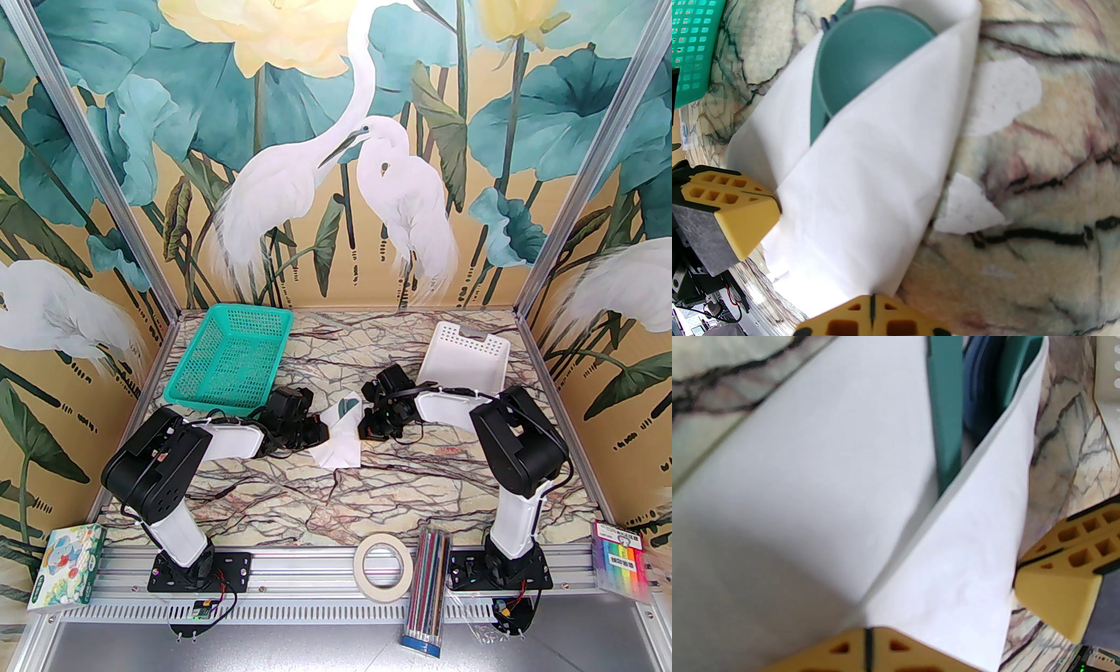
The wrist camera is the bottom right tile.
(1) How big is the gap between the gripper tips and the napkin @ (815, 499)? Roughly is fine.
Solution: roughly 4 centimetres
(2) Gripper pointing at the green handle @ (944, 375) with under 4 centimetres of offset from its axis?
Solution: no
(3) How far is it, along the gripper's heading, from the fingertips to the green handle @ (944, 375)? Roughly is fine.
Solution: Approximately 4 centimetres.
